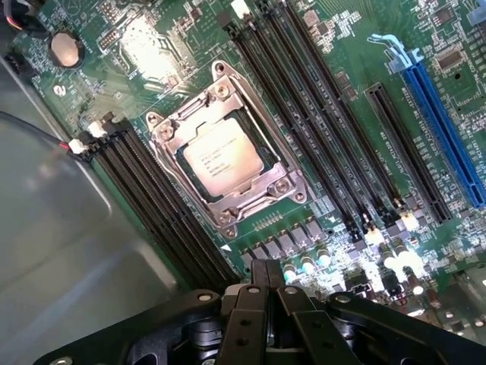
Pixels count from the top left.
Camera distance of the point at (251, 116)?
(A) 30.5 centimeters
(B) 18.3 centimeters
B
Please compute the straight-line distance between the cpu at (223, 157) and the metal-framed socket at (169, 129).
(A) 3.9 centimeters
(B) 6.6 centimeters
A
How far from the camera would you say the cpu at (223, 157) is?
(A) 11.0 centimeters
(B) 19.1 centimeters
B
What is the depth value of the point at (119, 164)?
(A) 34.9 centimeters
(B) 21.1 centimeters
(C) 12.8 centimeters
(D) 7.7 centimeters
B
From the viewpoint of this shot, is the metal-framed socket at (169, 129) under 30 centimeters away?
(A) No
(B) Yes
B
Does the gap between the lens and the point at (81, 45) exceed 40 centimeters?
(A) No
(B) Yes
A
